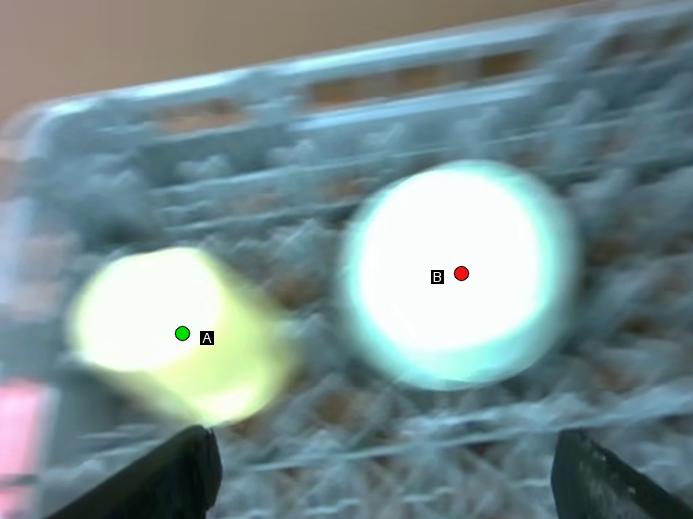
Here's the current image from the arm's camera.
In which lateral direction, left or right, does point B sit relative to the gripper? right
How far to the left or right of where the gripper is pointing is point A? left: 0.085 metres
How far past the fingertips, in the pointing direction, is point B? 0.136 metres
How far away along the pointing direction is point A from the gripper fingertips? 0.105 metres
